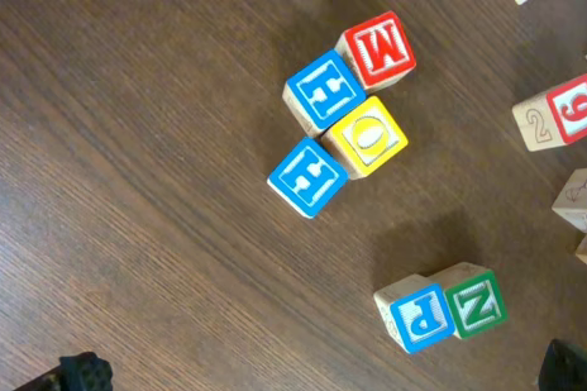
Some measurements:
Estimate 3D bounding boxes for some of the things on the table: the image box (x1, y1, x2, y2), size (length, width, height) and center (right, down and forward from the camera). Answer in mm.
wooden letter block: [374, 275, 455, 354]; [34, 34, 30]; [64, 64, 224] mm
wooden letter block: [430, 263, 507, 339]; [35, 29, 31]; [96, 56, 227] mm

